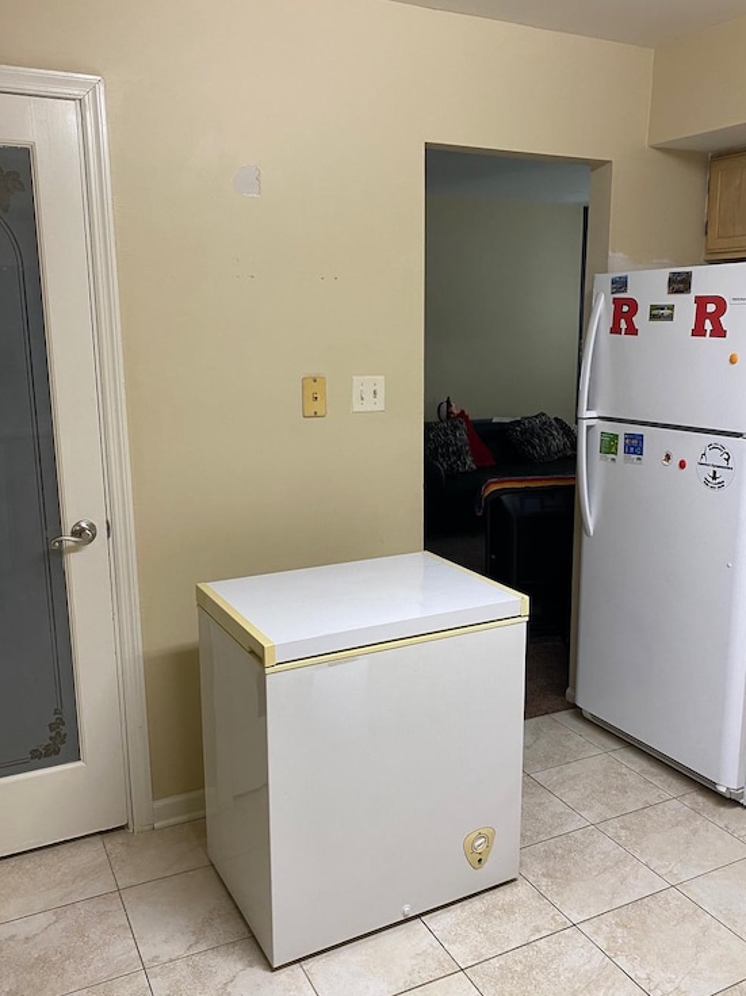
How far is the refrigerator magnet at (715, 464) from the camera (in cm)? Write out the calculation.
Endpoints: (715, 442), (715, 491)
Physical size ~ 14.8 cm
Size in the image = 491 - 442 = 49 px
Focal length ~ 870 px
Depth = focal length * physical size / size in the image = 870 * 14.8 / 49 = 262.8 cm
